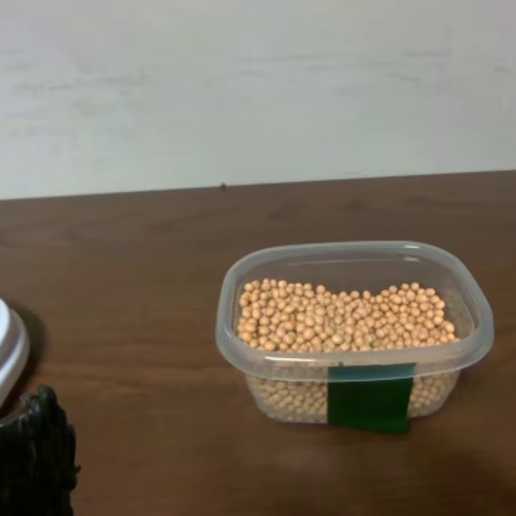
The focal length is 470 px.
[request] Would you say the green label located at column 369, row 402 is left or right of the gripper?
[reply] right
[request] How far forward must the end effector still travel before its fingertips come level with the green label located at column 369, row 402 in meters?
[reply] 0.135 m
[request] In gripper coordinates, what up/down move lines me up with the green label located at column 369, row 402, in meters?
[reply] 0.114 m down
